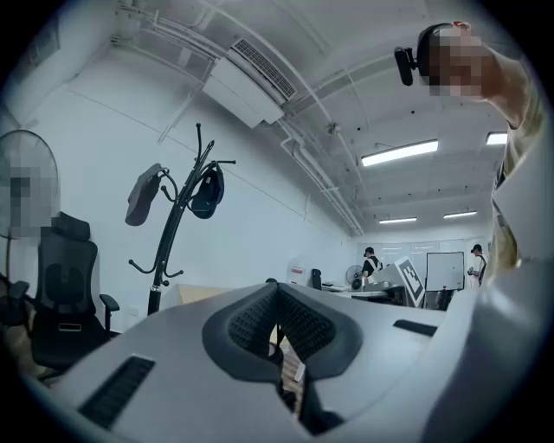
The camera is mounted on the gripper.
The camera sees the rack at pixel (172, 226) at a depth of 0.49 m.
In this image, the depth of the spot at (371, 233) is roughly 4.64 m.
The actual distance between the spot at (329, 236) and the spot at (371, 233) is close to 2.67 m.
